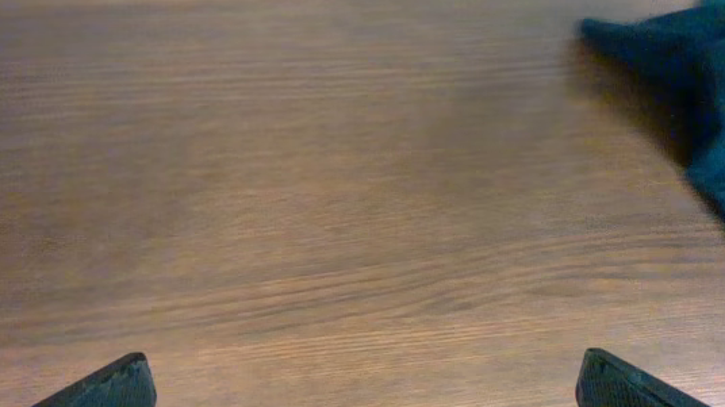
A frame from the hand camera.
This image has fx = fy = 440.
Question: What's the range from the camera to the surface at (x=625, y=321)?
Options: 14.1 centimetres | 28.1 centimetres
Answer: 28.1 centimetres

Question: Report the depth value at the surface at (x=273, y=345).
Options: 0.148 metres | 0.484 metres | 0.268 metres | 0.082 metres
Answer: 0.268 metres

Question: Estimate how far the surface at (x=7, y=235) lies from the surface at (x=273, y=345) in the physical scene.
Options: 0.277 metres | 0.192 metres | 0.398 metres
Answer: 0.192 metres

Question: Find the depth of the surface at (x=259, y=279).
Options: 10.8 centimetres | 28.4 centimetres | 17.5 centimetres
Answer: 28.4 centimetres

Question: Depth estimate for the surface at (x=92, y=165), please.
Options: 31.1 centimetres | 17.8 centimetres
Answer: 31.1 centimetres

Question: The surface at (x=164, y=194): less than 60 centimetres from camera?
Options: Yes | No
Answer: Yes

